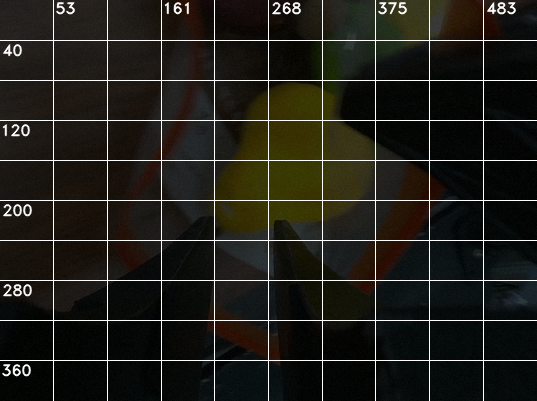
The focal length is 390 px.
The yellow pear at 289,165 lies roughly 1.8 inches from the fingertips.
